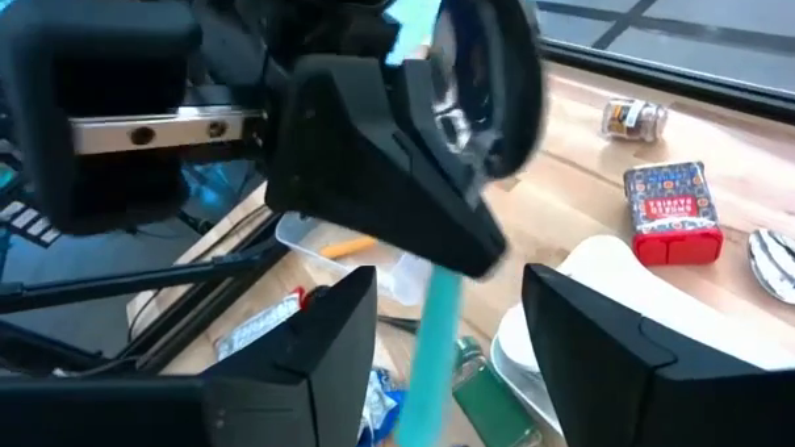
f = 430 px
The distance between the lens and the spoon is 32.4 centimeters.
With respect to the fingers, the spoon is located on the right.
